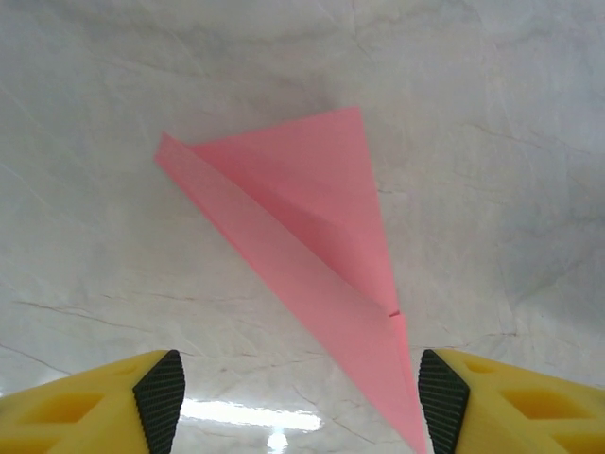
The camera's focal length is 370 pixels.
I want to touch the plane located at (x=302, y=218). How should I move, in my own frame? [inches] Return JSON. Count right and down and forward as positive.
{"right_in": 0.1, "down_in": -0.1, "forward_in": 3.3}
